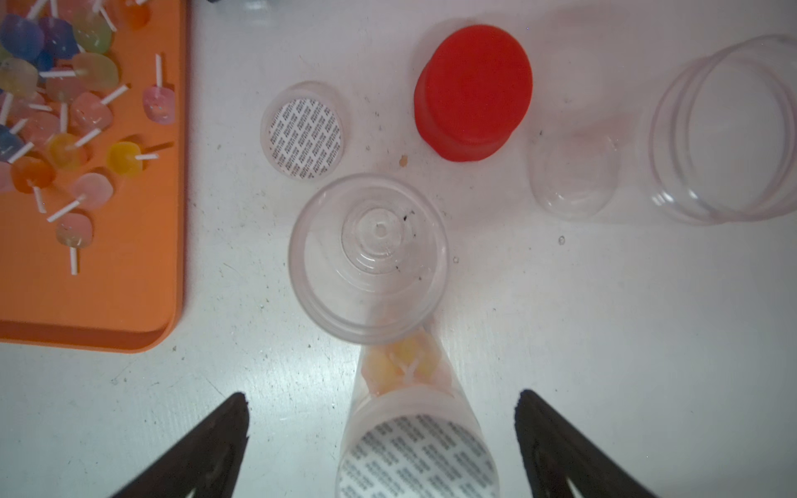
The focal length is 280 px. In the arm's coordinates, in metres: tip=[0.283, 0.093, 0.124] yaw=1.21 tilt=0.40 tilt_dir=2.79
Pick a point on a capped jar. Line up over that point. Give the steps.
Capped jar: at (416, 453)
Going straight down, the gripper lands at: (386, 407)
Offset right in the image ~ 0.010 m
Offset up in the image ~ -0.011 m
Image right, in the arm's axes = (cos(yaw), sin(yaw)) = (cos(1.21), sin(1.21)) = (0.353, 0.936)
Image up, in the arm's axes = (-sin(yaw), cos(yaw)) = (-0.936, 0.353)
Move = offset right * image right + offset up * image up = 0.010 * (0.353, 0.936) + (-0.011) * (-0.936, 0.353) = (0.014, 0.005) m
Target = tip + move = (0.283, 0.093) + (0.014, 0.005) = (0.297, 0.098) m
Length of the move = sqrt(0.014**2 + 0.005**2) = 0.015 m
Lined up before moving (within 0.02 m)? 0.015 < 0.02, so yes
